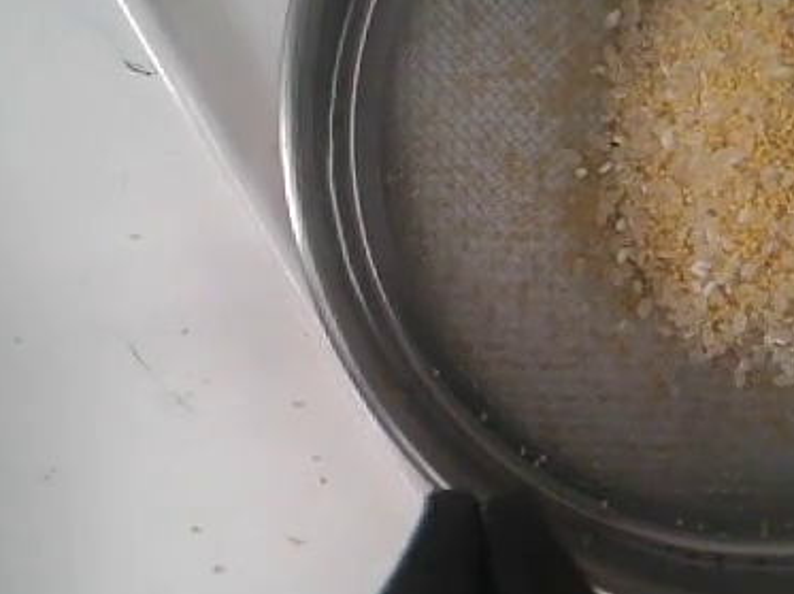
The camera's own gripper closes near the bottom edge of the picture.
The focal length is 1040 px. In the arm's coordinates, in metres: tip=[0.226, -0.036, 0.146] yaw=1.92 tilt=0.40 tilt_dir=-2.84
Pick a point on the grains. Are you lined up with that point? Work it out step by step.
Grains: pixel (790, 145)
Going straight down, the gripper lands at: (464, 457)
Gap right in the image ≈ 0.073 m
Gap up in the image ≈ 0.069 m
Image right, in the arm's axes = (cos(yaw), sin(yaw)) = (cos(1.92), sin(1.92)) = (-0.342, 0.940)
Image up, in the arm's axes = (-sin(yaw), cos(yaw)) = (-0.940, -0.342)
Move = gap right × image right + gap up × image up = 0.073 × (-0.342, 0.940) + 0.069 × (-0.940, -0.342) = (-0.090, 0.045) m
New position = tip + move = (0.226, -0.036) + (-0.090, 0.045) = (0.136, 0.009) m
Length of the move = √((-0.090)² + 0.045²) = 0.101 m
Lined up (within 0.02 m)? 0.101 ≥ 0.02, so no
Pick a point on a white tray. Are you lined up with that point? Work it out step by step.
White tray: pixel (205, 5)
Going straight down, the gripper lands at: (464, 457)
Gap right in the image ≈ -0.064 m
Gap up in the image ≈ 0.106 m
Image right, in the arm's axes = (cos(yaw), sin(yaw)) = (cos(1.92), sin(1.92)) = (-0.342, 0.940)
Image up, in the arm's axes = (-sin(yaw), cos(yaw)) = (-0.940, -0.342)
Move = gap right × image right + gap up × image up = -0.064 × (-0.342, 0.940) + 0.106 × (-0.940, -0.342) = (-0.078, -0.096) m
New position = tip + move = (0.226, -0.036) + (-0.078, -0.096) = (0.148, -0.132) m
Length of the move = √((-0.078)² + (-0.096)²) = 0.124 m
Lined up (within 0.02 m)? 0.124 ≥ 0.02, so no
